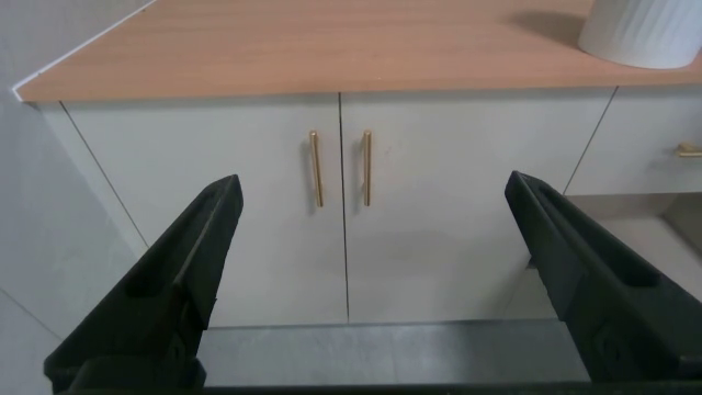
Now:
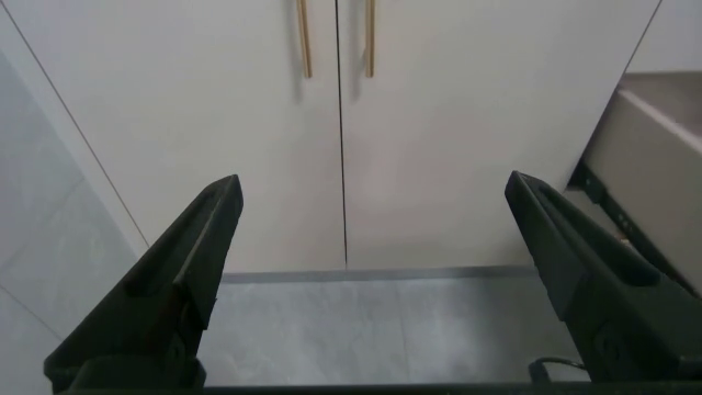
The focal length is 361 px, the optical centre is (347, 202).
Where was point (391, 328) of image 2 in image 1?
[385, 368]
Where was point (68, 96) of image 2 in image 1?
[136, 216]
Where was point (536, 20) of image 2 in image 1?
[493, 165]
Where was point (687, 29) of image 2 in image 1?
[607, 168]
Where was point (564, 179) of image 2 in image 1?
[524, 259]
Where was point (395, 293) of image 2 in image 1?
[389, 336]
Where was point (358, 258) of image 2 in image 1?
[357, 313]
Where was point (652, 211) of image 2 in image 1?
hidden
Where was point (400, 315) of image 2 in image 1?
[393, 356]
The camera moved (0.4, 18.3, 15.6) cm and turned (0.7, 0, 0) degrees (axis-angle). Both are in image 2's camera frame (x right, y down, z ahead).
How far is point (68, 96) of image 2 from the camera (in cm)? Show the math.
Match in image 1: (136, 216)
Lens distortion: small
Corrected for the turn = (136, 216) rotated by (-0.7, 0, 0) degrees = (136, 220)
Shift in y = 220 - 96 = 124 px
Pixels from centre = 220 - 202 = 18 px
Depth = (focal length * move down - pixels from centre * move ahead) / shift = (361 * 18.3 - 18 * 15.6) / 124 = (6606.3 - 280.8) / 124 = 6325.5 / 124 = 51.0 cm
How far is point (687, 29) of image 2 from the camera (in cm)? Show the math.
Match in image 1: (607, 168)
Lens distortion: too large to triangulate
Estimated depth: about 48.6 cm
